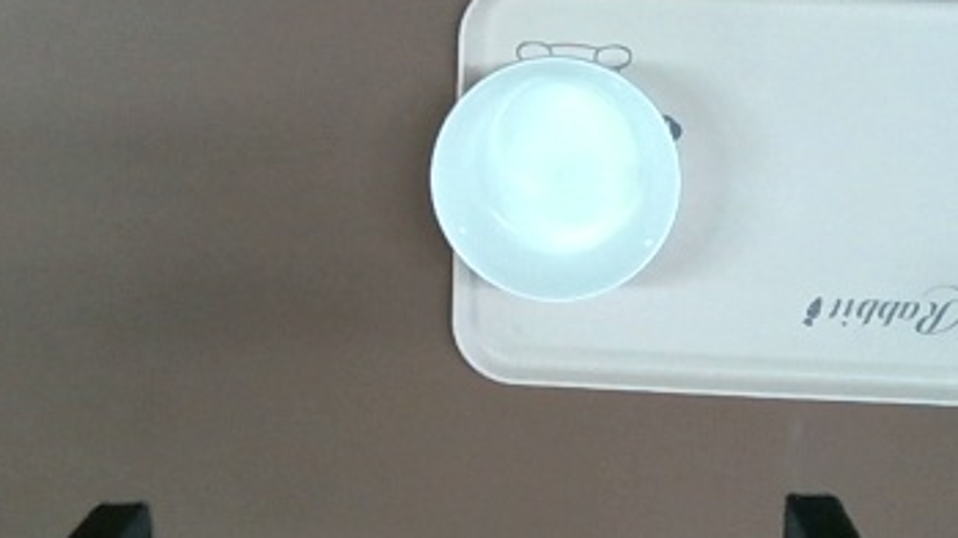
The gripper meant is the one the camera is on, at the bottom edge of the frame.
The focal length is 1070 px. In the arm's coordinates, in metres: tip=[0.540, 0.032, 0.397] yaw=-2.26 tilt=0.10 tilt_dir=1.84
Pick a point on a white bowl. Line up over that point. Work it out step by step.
White bowl: pixel (553, 174)
Where the gripper would land: (563, 112)
Error right in the picture ≈ -0.006 m
Error up in the picture ≈ -0.032 m
Picture right, in the arm's axes = (cos(yaw), sin(yaw)) = (cos(-2.26), sin(-2.26)) = (-0.636, -0.772)
Picture up, in the arm's axes = (-sin(yaw), cos(yaw)) = (0.772, -0.636)
Move = error right × picture right + error up × picture up = -0.006 × (-0.636, -0.772) + (-0.032) × (0.772, -0.636) = (-0.021, 0.025) m
Target = tip + move = (0.540, 0.032) + (-0.021, 0.025) = (0.519, 0.057) m
Distance to move = √((-0.021)² + 0.025²) = 0.033 m
Lined up before the move (within 0.02 m)? 0.033 ≥ 0.02, so no
